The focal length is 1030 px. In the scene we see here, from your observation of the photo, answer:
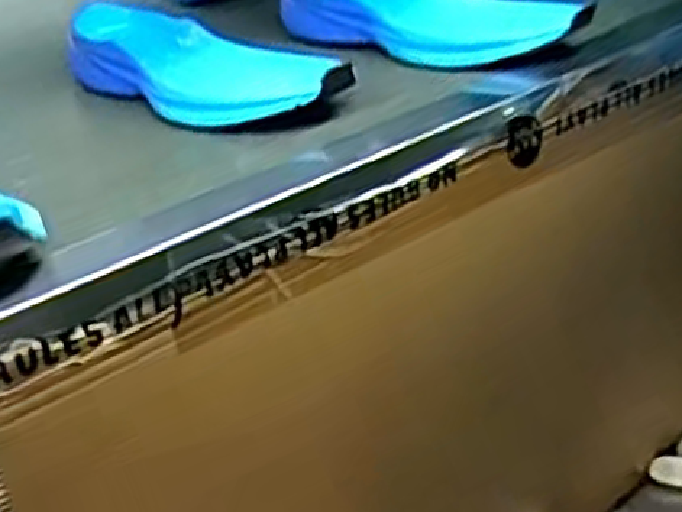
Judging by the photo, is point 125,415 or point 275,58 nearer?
point 125,415

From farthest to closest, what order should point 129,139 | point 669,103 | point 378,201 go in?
point 669,103 → point 129,139 → point 378,201

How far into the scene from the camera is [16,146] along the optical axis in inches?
26.51

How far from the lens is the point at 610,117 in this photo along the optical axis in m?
0.748

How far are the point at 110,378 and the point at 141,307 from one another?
1.51 inches

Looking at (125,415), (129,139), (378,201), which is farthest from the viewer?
(129,139)

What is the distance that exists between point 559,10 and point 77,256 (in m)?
0.405

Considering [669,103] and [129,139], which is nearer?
[129,139]

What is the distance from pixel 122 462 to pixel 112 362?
0.066 m

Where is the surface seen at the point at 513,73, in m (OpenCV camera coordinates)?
(0.121, -0.127, 0.745)

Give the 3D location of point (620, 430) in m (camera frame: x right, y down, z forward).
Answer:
(0.252, 0.158, 0.920)

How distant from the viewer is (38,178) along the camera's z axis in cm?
62.5

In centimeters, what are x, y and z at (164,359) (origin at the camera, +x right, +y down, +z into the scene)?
(-9.1, 5.3, 52.0)

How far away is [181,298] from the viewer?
0.523 meters

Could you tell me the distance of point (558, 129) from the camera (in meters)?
0.707

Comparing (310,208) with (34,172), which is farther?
(34,172)

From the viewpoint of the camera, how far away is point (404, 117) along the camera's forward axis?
65.4 cm

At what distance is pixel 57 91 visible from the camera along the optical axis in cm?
77.7

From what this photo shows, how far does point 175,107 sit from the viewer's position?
27.63 inches

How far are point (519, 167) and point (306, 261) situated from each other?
0.613 feet

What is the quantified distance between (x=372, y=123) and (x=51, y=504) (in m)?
0.308

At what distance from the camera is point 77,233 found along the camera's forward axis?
1.782ft

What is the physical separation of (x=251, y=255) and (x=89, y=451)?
0.435 ft
